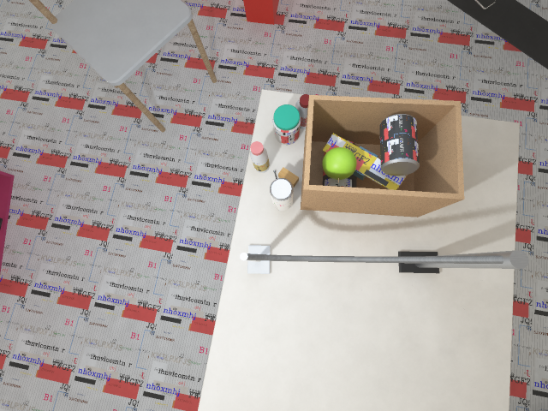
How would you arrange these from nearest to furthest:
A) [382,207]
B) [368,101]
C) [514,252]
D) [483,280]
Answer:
[514,252]
[368,101]
[382,207]
[483,280]

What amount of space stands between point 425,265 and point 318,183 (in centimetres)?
32.1

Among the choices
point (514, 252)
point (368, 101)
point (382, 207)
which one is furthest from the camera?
point (382, 207)

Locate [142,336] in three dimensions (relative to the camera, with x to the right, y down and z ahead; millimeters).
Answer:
(-609, 605, 1447)

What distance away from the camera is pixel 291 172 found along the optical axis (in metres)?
0.806

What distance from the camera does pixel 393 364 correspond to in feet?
2.421

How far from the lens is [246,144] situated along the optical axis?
159.9 centimetres

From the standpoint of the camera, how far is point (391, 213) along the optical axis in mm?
777

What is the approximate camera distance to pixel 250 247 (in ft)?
2.602

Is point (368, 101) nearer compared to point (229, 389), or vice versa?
point (368, 101)

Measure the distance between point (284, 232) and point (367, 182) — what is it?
25.4 centimetres

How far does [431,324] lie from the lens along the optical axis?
75.0 cm

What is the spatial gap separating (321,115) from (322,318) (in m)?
0.483

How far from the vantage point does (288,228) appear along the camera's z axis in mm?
812

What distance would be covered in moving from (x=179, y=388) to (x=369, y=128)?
4.454 feet

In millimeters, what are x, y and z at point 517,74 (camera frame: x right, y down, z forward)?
(1239, -664, 1590)

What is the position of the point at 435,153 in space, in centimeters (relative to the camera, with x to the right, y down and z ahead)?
(36.0, -11.6, 69.7)

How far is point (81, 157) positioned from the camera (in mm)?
1634

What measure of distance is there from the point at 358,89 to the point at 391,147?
112.9 cm

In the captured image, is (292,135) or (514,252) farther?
(292,135)

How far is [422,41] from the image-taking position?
65.14 inches

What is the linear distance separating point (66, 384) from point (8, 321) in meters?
0.420

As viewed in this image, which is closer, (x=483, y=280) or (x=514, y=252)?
(x=514, y=252)
